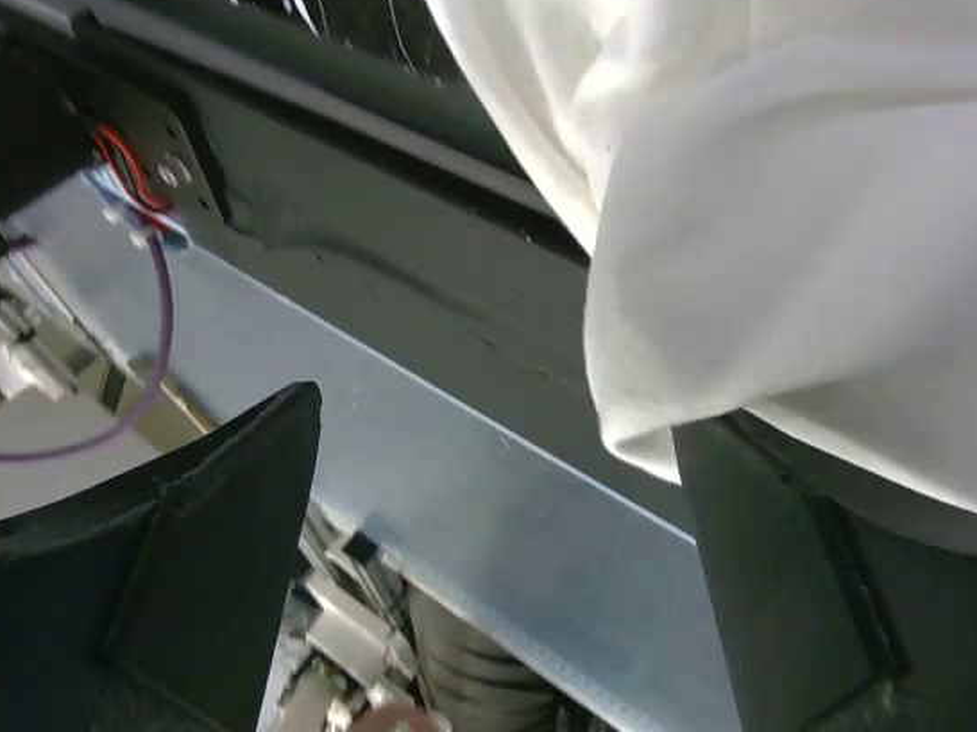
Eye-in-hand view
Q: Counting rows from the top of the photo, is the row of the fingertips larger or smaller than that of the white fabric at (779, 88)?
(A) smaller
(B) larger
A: (B) larger
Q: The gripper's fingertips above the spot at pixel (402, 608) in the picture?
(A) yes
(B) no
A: (A) yes
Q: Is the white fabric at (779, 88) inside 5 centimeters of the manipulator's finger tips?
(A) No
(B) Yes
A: (A) No
